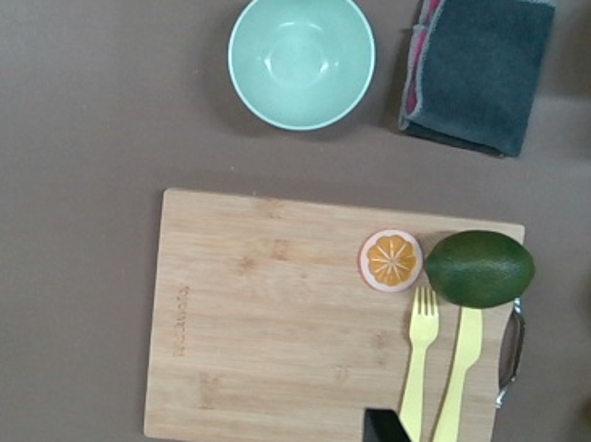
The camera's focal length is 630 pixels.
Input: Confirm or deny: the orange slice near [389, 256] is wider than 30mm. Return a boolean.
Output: true
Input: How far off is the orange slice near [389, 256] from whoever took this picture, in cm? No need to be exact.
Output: 57cm
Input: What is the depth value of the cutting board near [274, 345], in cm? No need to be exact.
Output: 58cm
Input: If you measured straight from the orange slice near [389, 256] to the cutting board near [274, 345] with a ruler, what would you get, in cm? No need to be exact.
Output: 13cm
